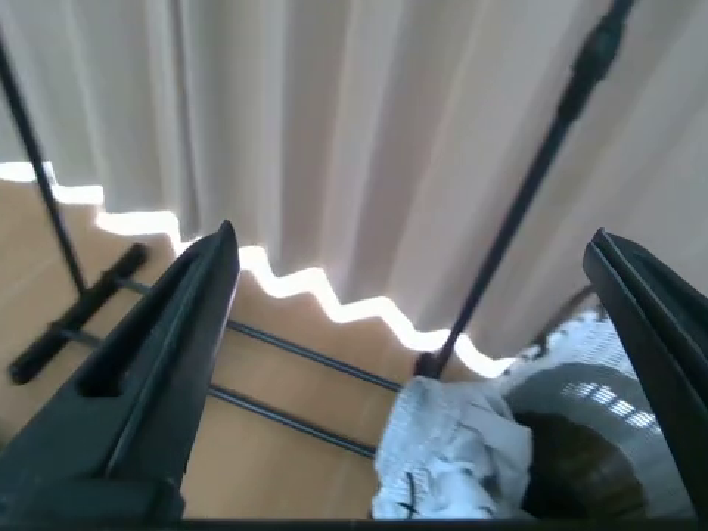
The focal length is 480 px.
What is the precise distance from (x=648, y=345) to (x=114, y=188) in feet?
3.43

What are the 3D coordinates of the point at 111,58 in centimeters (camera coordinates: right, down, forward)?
(-39.7, -34.0, 80.3)

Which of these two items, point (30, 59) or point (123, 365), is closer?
point (123, 365)

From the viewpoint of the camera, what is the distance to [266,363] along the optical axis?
94.2 cm

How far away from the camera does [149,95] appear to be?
0.86 metres

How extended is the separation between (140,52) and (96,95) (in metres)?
0.11

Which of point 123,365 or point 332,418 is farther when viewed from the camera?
point 332,418

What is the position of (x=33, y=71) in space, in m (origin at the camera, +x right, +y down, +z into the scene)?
(-0.546, -0.331, 0.841)

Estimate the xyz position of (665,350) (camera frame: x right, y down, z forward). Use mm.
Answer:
(94, 25, 139)

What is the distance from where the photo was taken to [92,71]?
80.5 centimetres

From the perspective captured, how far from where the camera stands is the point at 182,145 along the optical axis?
916mm

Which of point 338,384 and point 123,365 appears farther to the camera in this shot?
point 338,384

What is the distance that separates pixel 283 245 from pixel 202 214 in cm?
18.3

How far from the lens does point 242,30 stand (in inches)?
30.03

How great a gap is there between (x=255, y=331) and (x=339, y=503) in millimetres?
362

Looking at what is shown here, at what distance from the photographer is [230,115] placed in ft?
2.88

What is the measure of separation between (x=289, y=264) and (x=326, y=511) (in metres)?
0.50

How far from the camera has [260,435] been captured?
33.63 inches

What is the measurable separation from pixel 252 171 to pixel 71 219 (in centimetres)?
43.1

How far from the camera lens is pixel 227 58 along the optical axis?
2.600 feet

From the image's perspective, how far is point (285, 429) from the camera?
86.5 centimetres
